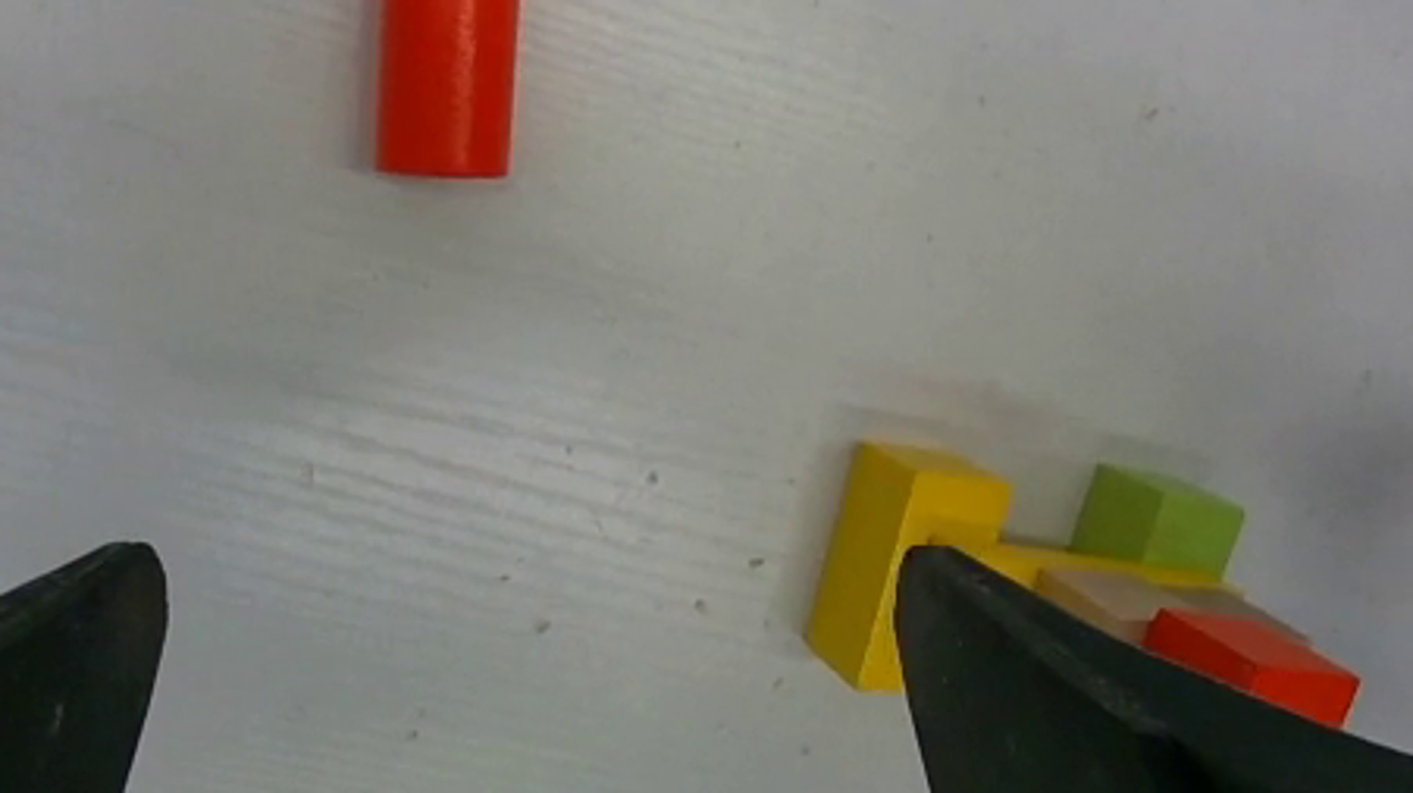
Where should a robot be, left or right of the red block at (1242, 653), to push it away from the side edge of the picture it's nearest?

Right.

For someone facing the lens head-on, which arm, right or left, would have to reach across their body to touch the red block at (1242, 653)?

Right.

Pulling a string tight with the yellow block at (910, 496) as the anchor and the green block at (1138, 515) as the far end, which way does it stretch in the image, right or left?

Right.

If I want a cropped picture showing the green block at (1138, 515) without the yellow block at (910, 496), should I cut from the left or right side?

Left.

